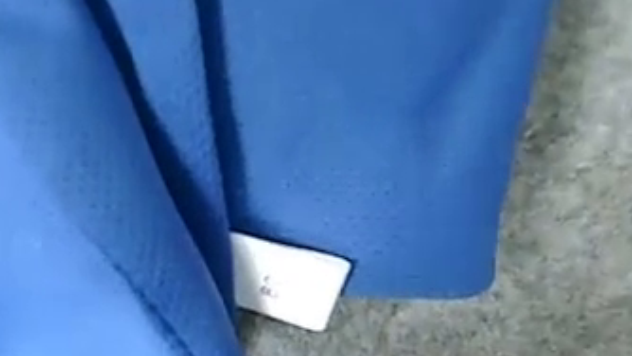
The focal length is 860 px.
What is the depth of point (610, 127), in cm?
15.2
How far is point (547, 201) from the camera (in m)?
0.157
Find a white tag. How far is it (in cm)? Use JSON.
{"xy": [290, 283], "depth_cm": 13.8}
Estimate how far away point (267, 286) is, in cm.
13.9
